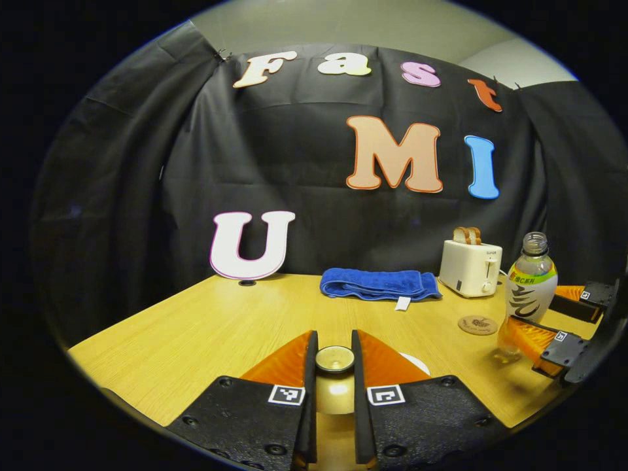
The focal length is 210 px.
I'd like the distance from the camera to the folded blue towel @ column 379, row 284. [mm]
Looks like 528 mm.

Let me know the depth of the wooden table @ column 212, row 327. [mm]
Around 313 mm.

Tell me the distance from the viewpoint to the round coaster @ column 477, row 324. [mm]
Somewhere near 279 mm.

Ranking the white toaster @ column 470, row 266 and pixel column 265, row 261 by distance from the camera, which comes out farther?
Pixel column 265, row 261 is the farther one.

Between the folded blue towel @ column 379, row 284 and the white toaster @ column 470, row 266, how far is it (mm)?
About 259 mm, straight-line.

